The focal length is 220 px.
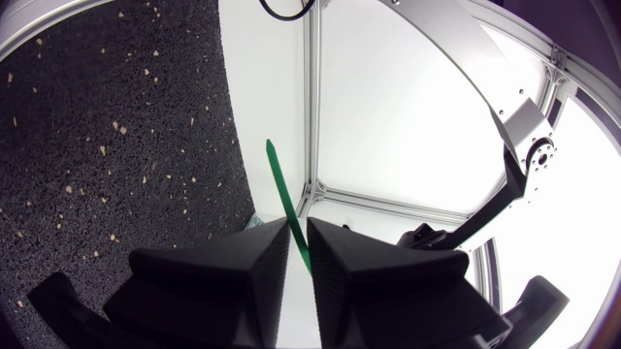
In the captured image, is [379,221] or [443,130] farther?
[379,221]

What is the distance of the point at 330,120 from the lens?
26.69 inches

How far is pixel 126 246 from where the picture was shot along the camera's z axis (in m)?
0.13

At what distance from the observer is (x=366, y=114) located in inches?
24.66

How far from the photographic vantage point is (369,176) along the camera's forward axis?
0.77 meters

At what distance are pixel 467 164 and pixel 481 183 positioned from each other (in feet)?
0.43

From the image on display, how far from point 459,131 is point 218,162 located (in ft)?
2.17

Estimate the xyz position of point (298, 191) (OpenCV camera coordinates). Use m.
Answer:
(-0.010, 0.096, 0.755)

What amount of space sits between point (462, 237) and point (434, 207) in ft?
1.85

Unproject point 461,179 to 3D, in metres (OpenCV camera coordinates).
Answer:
(0.577, 0.059, 0.643)

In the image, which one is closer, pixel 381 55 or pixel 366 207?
pixel 381 55

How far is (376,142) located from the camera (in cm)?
67.2

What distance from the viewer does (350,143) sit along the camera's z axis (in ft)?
2.32

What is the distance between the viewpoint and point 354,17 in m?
0.46

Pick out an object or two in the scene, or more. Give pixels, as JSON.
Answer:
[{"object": "tie", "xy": [278, 179]}, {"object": "mat", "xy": [96, 115]}]

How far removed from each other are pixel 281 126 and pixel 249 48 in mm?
214

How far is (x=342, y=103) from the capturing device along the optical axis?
0.63m

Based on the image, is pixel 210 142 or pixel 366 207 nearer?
pixel 210 142
